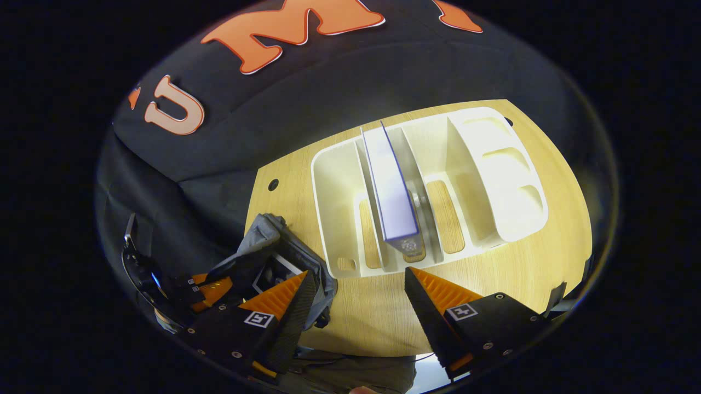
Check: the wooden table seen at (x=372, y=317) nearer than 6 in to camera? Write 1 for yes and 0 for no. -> 0
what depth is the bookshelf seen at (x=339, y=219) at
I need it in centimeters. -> 32.2 cm
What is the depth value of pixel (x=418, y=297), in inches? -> 4.1 in
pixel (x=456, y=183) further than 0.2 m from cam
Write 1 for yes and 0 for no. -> 1
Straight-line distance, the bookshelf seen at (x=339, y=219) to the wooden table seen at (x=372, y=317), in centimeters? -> 25.4 cm
